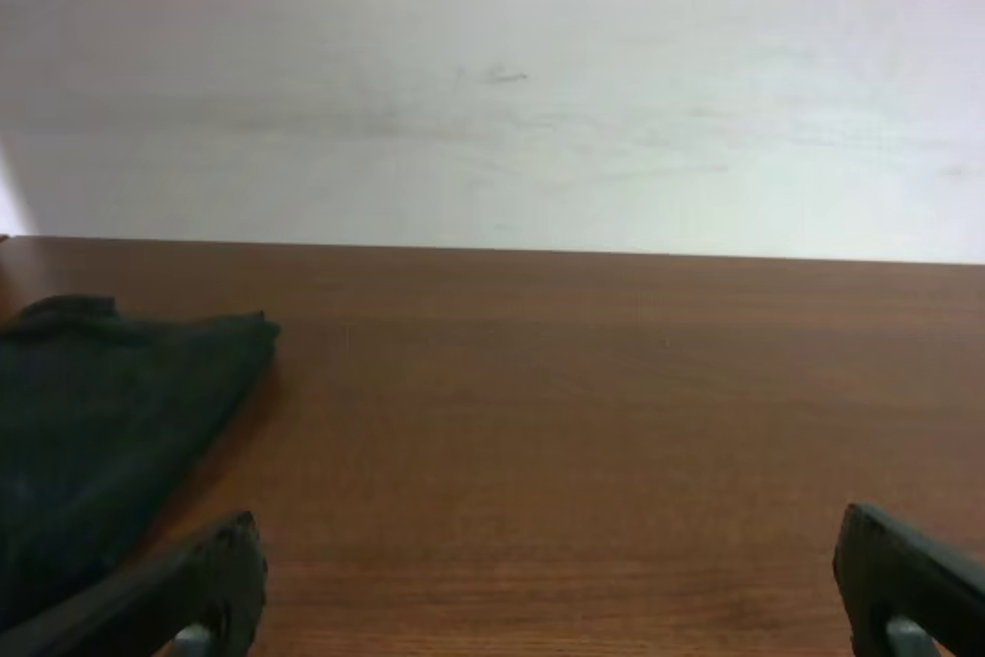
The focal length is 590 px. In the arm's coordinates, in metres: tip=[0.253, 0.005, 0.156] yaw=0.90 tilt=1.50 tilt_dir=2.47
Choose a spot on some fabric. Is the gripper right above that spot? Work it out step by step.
Fabric: pixel (108, 393)
Where the gripper would land: below the picture
Offset right in the picture ~ -0.252 m
Offset up in the picture ~ 0.207 m
Picture right, in the arm's axes = (cos(yaw), sin(yaw)) = (cos(0.90), sin(0.90)) = (0.622, 0.783)
Picture up, in the arm's axes = (-sin(yaw), cos(yaw)) = (-0.783, 0.622)
Move = offset right * picture right + offset up * picture up = -0.252 * (0.622, 0.783) + 0.207 * (-0.783, 0.622) = (-0.319, -0.069) m
Target = tip + move = (0.253, 0.005) + (-0.319, -0.069) = (-0.066, -0.064) m
Length of the move = sqrt((-0.319)**2 + (-0.069)**2) = 0.326 m
Lined up (within 0.02 m)? 0.326 >= 0.02, so no
